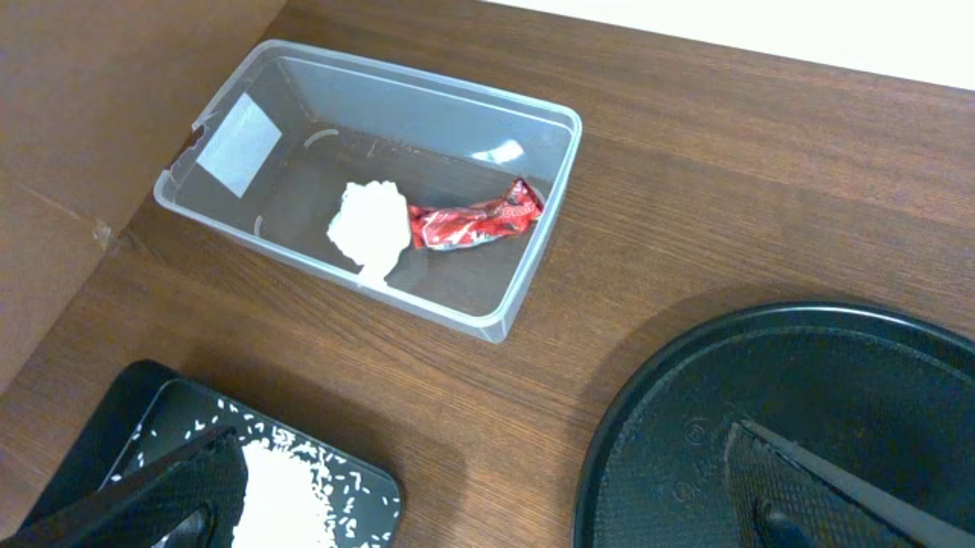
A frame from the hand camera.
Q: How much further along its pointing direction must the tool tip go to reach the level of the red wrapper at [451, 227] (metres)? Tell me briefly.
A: About 0.337 metres.
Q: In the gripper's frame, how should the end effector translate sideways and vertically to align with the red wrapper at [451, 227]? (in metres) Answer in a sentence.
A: Go 0.033 metres left and 0.081 metres down.
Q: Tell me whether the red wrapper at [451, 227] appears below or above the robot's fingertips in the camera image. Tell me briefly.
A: The red wrapper at [451, 227] appears above the robot's fingertips in the camera image.
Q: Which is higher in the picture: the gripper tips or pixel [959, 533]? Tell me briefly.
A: The gripper tips are higher in the picture.
